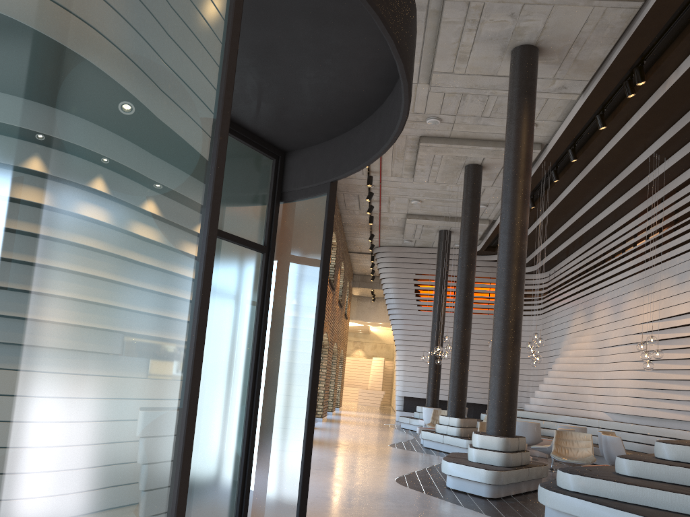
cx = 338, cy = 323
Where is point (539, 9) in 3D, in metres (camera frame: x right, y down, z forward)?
(2.49, -3.88, 7.34)

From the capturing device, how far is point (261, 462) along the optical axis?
384 centimetres

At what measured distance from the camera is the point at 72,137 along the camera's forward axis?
1258mm

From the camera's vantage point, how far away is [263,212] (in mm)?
3911

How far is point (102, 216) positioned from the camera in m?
1.28

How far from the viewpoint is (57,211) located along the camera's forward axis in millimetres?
1239

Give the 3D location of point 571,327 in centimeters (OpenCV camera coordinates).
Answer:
(625, 13, 1589)

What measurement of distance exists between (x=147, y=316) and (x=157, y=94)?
0.51 m

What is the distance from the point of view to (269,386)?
12.7 feet

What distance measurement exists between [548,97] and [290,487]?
325 inches

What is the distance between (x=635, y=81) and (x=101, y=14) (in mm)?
8887

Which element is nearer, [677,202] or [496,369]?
[496,369]

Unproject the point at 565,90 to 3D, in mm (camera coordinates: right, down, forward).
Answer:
(3516, -3601, 9206)

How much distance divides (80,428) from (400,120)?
2088 millimetres

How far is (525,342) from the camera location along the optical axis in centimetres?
1948

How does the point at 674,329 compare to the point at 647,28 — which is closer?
the point at 647,28

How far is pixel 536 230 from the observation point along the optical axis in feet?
52.9

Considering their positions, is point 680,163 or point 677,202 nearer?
point 680,163

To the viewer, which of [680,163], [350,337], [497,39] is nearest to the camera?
[497,39]

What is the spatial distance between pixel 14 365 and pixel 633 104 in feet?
33.8

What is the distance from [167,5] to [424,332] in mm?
19716

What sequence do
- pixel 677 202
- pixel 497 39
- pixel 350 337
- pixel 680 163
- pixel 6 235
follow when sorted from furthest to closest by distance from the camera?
pixel 350 337, pixel 677 202, pixel 680 163, pixel 497 39, pixel 6 235

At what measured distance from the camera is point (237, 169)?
3697 millimetres
